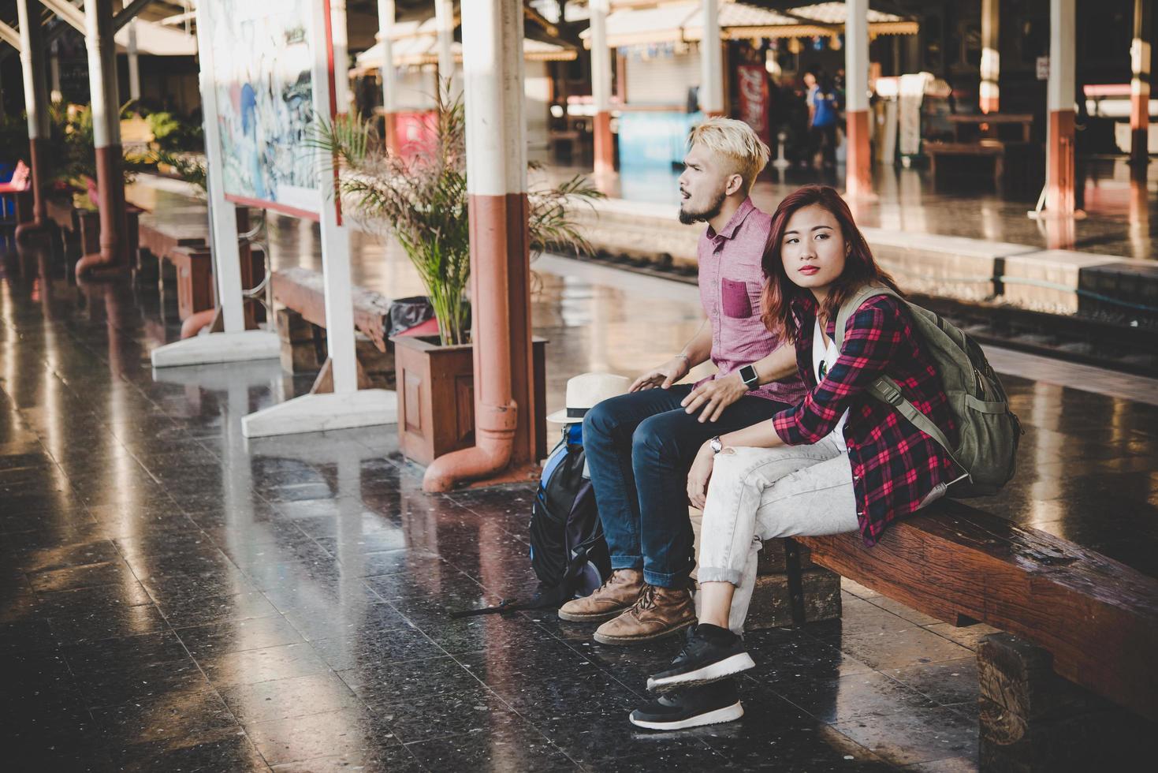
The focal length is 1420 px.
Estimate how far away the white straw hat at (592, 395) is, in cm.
402.7
